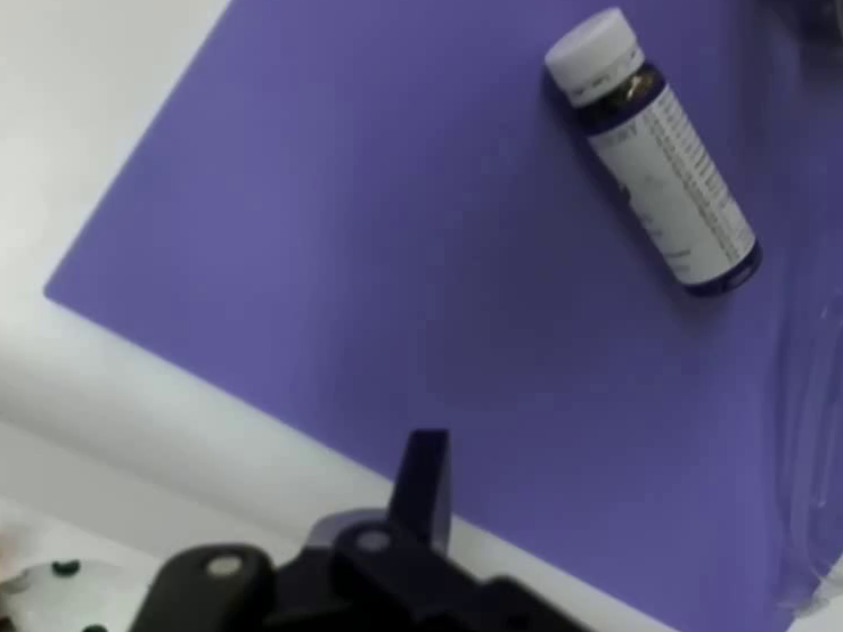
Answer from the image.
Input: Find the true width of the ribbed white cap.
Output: 22 mm.
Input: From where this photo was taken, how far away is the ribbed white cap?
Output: 200 mm.
